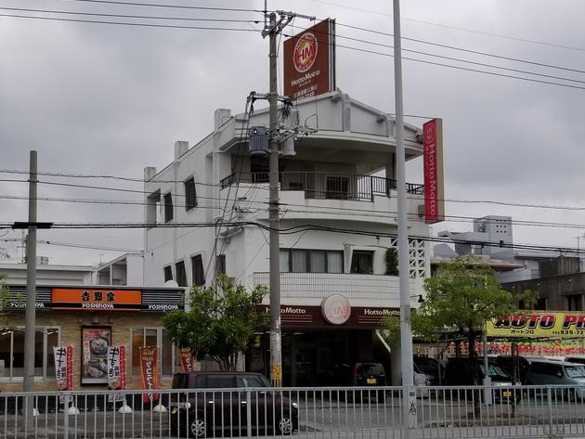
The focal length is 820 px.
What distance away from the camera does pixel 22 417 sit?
12.1m

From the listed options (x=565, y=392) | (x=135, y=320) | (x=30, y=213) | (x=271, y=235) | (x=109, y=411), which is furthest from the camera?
(x=135, y=320)

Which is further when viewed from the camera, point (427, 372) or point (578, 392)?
point (427, 372)

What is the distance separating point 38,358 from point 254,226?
403 inches

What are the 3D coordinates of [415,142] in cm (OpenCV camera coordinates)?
(521, -326, 3627)

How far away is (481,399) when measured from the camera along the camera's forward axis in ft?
50.3

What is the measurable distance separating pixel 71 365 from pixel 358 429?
18.3 meters

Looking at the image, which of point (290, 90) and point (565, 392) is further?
point (290, 90)

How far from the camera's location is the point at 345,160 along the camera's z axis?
37629 mm

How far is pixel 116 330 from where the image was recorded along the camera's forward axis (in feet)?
102

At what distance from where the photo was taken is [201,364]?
33.0 meters

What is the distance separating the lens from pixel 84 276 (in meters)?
44.7

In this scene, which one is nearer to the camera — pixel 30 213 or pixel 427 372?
pixel 30 213

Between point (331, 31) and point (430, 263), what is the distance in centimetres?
1123

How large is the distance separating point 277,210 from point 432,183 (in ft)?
38.5

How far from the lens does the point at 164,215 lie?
136ft

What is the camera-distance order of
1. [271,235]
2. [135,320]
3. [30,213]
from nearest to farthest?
1. [30,213]
2. [271,235]
3. [135,320]

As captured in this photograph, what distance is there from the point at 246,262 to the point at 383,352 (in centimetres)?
821

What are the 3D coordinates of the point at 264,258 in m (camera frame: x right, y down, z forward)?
(-1.19, 1.62, 33.94)

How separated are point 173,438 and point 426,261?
82.1ft

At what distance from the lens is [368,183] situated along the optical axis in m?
37.3

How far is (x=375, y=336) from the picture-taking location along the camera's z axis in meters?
37.0

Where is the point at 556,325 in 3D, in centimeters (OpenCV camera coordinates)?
(1270, 518, 4091)
